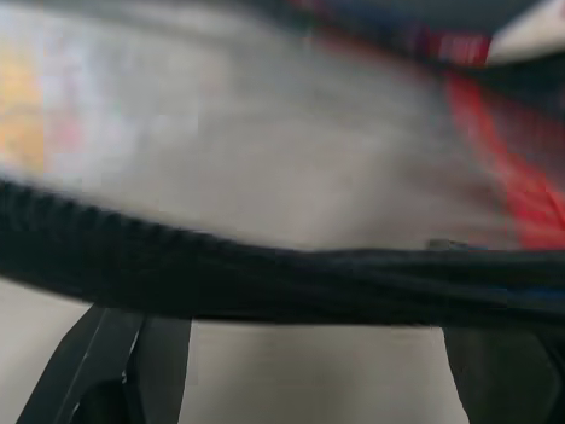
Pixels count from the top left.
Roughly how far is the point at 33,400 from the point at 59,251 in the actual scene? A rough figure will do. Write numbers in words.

Two centimetres

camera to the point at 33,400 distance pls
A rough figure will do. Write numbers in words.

Six centimetres

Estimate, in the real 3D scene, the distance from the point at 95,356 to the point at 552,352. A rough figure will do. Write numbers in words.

Six centimetres

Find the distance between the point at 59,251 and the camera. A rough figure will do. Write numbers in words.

Seven centimetres

